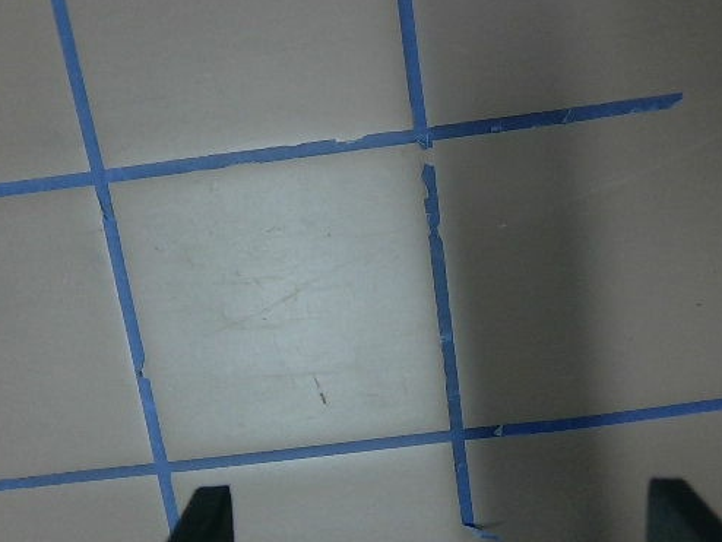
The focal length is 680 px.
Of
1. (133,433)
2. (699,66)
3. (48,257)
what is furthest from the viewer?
(133,433)

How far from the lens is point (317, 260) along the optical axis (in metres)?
0.514

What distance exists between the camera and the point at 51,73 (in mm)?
489

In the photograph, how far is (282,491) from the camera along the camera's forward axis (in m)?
0.564

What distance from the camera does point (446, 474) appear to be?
55.4 centimetres

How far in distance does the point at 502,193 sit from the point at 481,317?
0.097 meters

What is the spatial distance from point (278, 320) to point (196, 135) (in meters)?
0.152

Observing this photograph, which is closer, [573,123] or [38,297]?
[573,123]

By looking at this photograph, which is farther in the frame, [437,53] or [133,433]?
[133,433]

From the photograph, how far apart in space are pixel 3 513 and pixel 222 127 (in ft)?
1.232

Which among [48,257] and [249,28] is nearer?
[249,28]

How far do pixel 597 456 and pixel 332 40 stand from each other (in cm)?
38.3

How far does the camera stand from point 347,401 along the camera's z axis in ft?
1.777

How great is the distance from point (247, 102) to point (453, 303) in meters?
0.213

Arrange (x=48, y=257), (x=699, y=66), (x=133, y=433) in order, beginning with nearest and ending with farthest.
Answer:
(x=699, y=66), (x=48, y=257), (x=133, y=433)

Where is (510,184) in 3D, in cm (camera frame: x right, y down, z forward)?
(11.0, -6.3, 49.3)

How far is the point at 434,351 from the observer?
1.733 feet

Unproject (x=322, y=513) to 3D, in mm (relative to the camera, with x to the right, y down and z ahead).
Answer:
(-32, 201, 567)

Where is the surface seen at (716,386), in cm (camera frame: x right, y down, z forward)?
(27.9, 9.1, 52.5)

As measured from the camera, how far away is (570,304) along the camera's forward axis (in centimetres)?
51.4

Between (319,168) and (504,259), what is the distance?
154 millimetres

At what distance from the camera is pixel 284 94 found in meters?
0.485

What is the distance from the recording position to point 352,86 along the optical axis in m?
0.481
